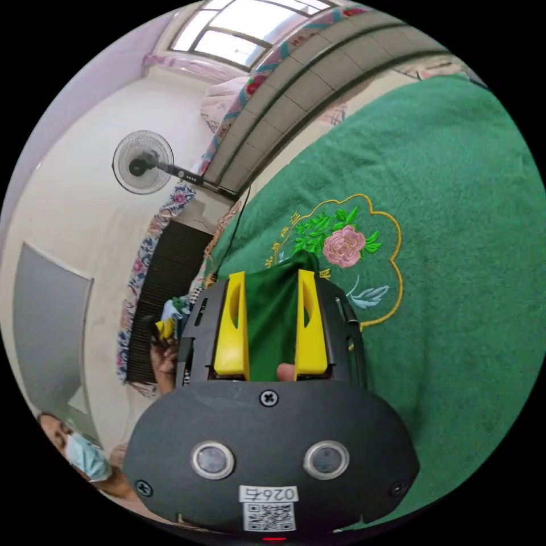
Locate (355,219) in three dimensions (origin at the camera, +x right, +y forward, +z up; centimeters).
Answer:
(13.5, 23.7, 9.4)

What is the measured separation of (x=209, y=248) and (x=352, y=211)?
1.12m

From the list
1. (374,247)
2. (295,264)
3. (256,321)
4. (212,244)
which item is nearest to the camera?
(374,247)

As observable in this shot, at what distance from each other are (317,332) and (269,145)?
1596 mm

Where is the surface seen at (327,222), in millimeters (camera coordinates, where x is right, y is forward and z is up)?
(103, 294, 106)

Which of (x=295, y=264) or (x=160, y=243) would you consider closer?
(x=295, y=264)

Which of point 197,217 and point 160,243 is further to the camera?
point 197,217

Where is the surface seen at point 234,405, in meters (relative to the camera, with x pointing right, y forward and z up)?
(-0.014, 0.042, -0.043)

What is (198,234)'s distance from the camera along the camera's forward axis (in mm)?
1514

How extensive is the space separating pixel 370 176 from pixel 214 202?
78.83 inches

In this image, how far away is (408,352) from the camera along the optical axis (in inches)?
4.99

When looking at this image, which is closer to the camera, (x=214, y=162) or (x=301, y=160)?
(x=301, y=160)

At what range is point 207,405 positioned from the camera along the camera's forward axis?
1.62 inches

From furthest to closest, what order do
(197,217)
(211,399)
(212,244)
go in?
(197,217) → (212,244) → (211,399)

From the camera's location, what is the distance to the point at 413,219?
0.503 ft

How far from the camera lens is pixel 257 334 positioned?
1.073 feet

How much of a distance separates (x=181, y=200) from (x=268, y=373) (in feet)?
6.08

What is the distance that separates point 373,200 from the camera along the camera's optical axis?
212mm

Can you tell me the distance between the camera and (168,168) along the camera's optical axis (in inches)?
40.68

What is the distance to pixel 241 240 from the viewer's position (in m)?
0.70

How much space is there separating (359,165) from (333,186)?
7.5 centimetres

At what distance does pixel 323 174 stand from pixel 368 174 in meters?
0.13

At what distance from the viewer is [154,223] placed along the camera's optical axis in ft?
4.12
